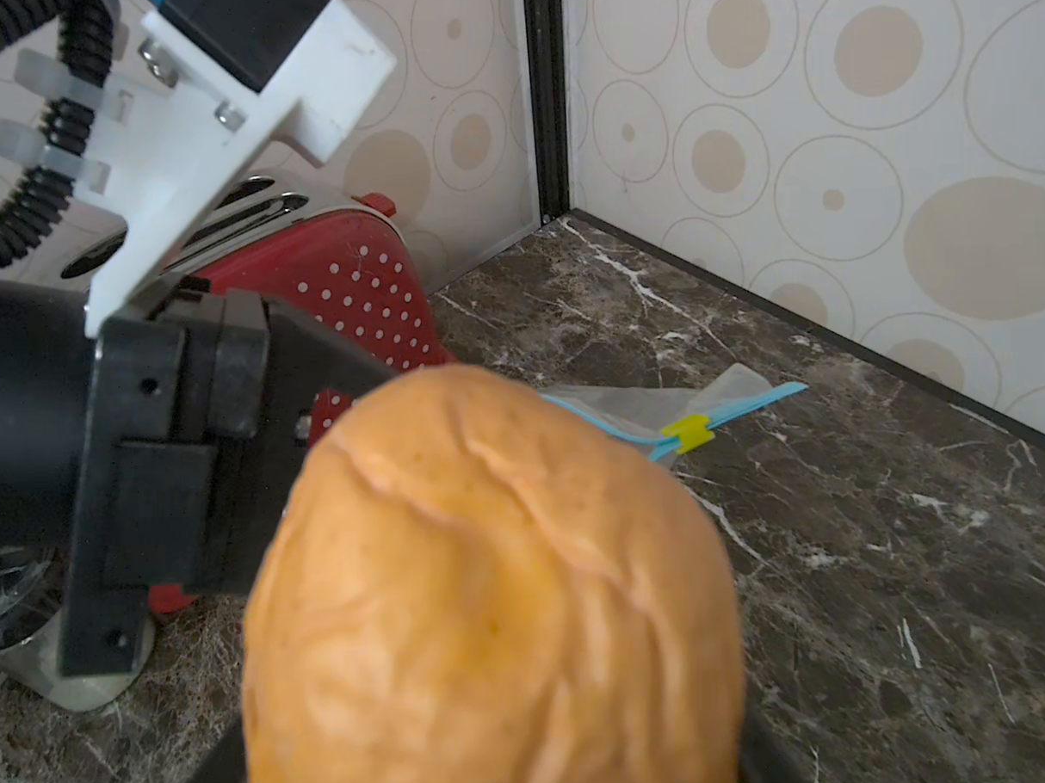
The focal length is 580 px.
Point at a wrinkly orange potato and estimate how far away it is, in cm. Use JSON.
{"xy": [492, 637], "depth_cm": 5.8}
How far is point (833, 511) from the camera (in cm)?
39.6
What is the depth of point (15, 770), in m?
0.343
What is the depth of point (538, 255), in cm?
65.2
